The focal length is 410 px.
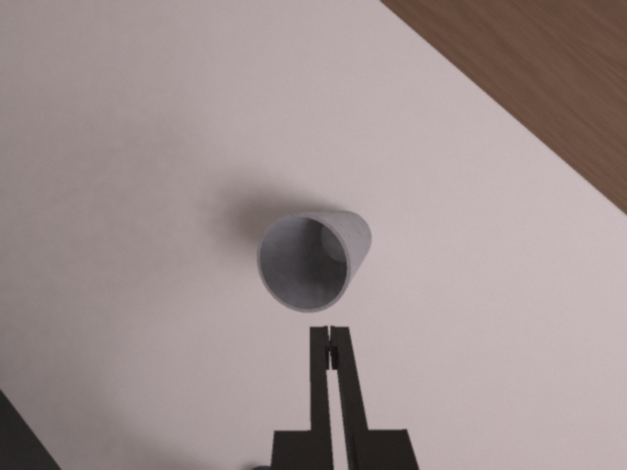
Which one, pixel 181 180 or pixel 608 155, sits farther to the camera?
pixel 608 155

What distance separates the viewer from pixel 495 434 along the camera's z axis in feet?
1.321

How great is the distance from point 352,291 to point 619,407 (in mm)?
256

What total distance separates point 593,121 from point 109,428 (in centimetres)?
107.7

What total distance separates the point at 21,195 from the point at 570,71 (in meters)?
1.049

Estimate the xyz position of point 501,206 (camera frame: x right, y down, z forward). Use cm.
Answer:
(16.7, -2.6, 36.4)

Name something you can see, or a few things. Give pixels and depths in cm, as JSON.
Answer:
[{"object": "cup", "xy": [312, 258], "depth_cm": 40.7}]

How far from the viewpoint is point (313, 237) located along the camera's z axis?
41.5cm

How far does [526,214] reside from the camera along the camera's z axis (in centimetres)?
35.8

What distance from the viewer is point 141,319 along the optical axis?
1.831ft

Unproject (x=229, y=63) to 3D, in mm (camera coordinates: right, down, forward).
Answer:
(-90, -185, 439)

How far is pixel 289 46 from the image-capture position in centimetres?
41.1

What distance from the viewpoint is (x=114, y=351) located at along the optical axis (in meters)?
0.590

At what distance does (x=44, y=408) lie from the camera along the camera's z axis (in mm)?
680

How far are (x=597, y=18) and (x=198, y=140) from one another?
860 mm

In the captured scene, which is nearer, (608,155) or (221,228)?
(221,228)

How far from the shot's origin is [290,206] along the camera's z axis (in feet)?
1.452
